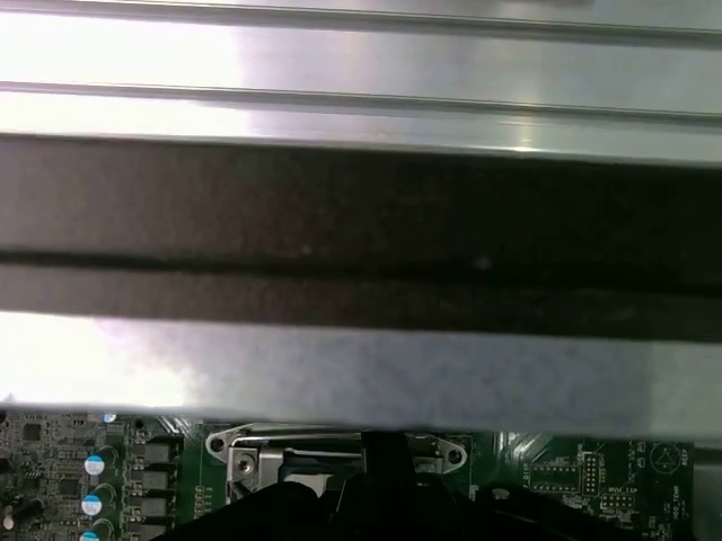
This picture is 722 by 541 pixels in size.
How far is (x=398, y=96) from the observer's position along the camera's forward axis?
0.687 feet

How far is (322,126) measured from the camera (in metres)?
0.21

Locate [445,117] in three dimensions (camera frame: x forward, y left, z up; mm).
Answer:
(211, -41, 74)

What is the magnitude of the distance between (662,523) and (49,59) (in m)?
0.33

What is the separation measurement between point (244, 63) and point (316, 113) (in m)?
0.04

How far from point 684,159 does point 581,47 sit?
0.239 feet

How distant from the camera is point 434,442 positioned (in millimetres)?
174

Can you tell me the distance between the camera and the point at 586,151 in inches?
8.32

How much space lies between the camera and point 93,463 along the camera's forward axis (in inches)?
6.60

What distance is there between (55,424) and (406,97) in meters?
0.20

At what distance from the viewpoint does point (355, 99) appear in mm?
210

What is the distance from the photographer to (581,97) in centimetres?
21.0

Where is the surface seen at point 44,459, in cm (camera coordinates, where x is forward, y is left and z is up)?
(17.6, 12.5, -7.3)

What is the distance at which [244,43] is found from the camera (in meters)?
0.21

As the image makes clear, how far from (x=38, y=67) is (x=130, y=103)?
0.148 feet

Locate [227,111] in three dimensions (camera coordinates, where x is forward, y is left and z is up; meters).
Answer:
(0.210, 0.062, 0.077)

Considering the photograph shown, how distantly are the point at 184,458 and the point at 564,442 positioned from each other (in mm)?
151

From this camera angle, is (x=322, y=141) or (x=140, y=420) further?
(x=322, y=141)

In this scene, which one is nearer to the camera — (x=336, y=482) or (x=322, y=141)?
(x=336, y=482)

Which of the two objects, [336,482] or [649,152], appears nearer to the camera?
[336,482]

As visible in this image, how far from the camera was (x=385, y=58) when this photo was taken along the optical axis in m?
0.21
